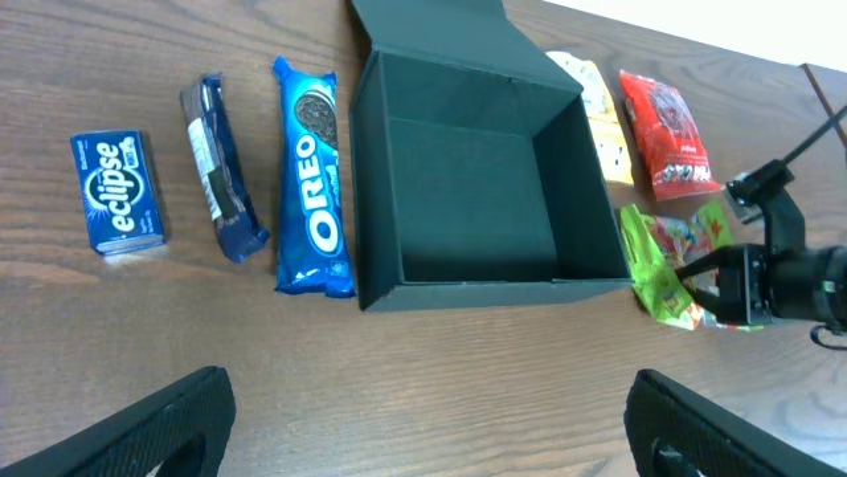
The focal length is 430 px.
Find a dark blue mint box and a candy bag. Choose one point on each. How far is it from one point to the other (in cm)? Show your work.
Dark blue mint box: at (113, 170), depth ≈ 27.0 cm
Candy bag: at (666, 133), depth ≈ 51.1 cm
Offset across the image ≈ 49.3 cm
Depth offset = 51.1 - 27.0 = 24.1 cm
Total distance = √(offset across the image² + depth offset²) = √(49.3² + 24.1²) = 54.9 cm
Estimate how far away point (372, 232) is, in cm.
31.5
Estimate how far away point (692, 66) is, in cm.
66.0
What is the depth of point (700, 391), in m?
0.432
